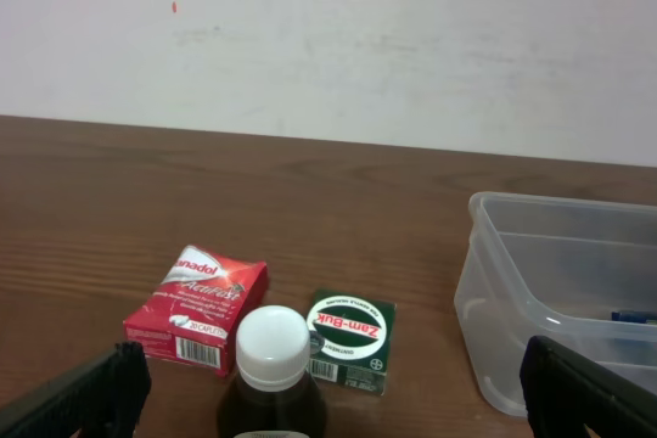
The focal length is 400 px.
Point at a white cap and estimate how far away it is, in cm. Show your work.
Pixel: (271, 335)
Edge pixels: (273, 305), (273, 391)
Size in pixels = 391 - 305 = 86 px
True size ≈ 3.4 cm
Distance from the camera = focal length × true size / size in pixels = 400 × 3.4 / 86 = 15.8 cm
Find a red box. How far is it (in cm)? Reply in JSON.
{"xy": [183, 326], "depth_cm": 25.3}
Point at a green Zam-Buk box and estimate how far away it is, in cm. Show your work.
Pixel: (351, 320)
Edge pixels: (339, 383), (358, 297)
Size in pixels = √((358 - 339)² + (383 - 297)²) = 88 px
True size ≈ 6.3 cm
Distance from the camera = focal length × true size / size in pixels = 400 × 6.3 / 88 = 28.6 cm
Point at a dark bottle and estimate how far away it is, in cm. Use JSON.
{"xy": [271, 405], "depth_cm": 16.4}
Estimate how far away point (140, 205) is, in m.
0.427
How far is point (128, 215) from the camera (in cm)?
40.8
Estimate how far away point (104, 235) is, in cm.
37.8
